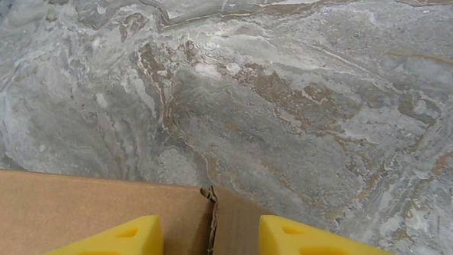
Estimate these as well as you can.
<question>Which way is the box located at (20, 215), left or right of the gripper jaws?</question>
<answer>Going by the photo, left.</answer>
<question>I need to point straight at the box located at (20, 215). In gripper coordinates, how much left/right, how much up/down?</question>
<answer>Move the gripper 84 mm to the left and 23 mm down.</answer>
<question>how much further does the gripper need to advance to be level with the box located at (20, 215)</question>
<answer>The box located at (20, 215): 31 mm.</answer>
